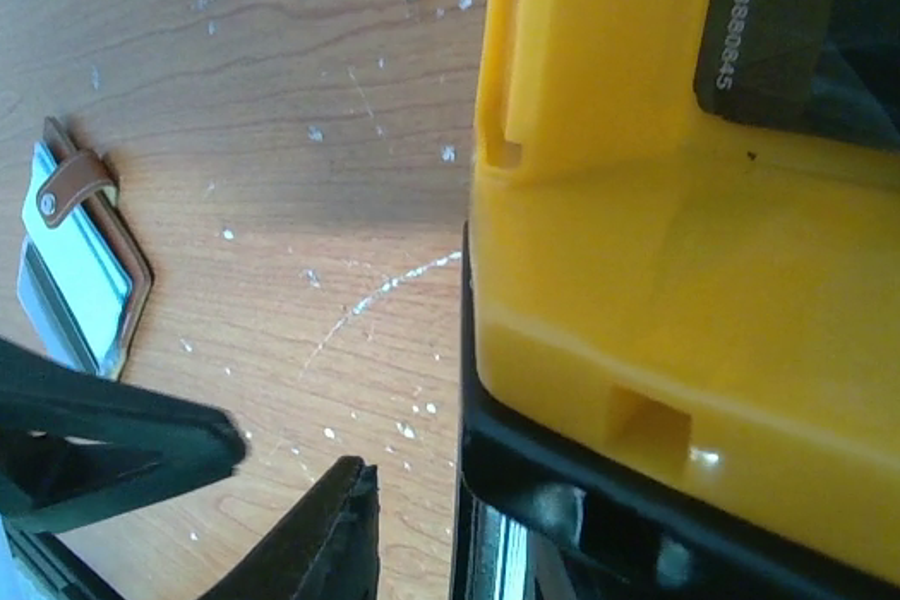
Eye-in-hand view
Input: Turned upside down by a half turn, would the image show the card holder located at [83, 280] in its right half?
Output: yes
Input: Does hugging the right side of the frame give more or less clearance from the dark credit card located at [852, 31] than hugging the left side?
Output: less
